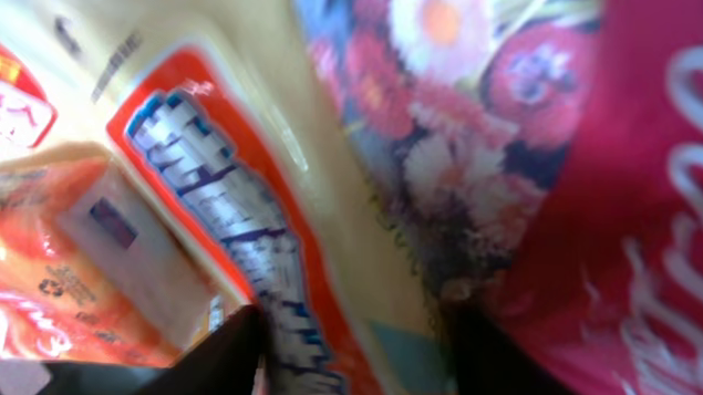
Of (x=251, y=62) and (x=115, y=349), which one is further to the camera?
(x=115, y=349)

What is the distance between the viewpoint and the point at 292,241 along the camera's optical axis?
0.068 m

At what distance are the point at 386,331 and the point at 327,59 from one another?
0.172 ft

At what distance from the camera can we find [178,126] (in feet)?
0.215

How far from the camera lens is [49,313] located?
8.4 cm

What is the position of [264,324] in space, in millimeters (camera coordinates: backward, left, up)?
(-84, 20, -30)

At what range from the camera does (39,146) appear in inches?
3.29

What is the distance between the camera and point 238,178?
0.219 ft

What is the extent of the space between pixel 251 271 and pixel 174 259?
30mm

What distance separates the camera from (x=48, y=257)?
73mm

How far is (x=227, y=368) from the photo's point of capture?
7.2cm

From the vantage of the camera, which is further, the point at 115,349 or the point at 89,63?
the point at 115,349

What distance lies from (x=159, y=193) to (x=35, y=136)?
0.103ft

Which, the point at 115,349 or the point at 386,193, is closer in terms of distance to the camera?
the point at 386,193

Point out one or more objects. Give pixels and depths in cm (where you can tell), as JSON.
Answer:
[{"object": "red floral pack", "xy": [618, 198]}, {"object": "glossy packet", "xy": [237, 238], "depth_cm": 7.6}]

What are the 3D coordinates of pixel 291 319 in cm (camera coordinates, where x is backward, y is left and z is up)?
(-7.5, 1.2, -2.5)

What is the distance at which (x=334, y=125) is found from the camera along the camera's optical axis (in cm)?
6.1

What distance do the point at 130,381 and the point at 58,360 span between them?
67 millimetres
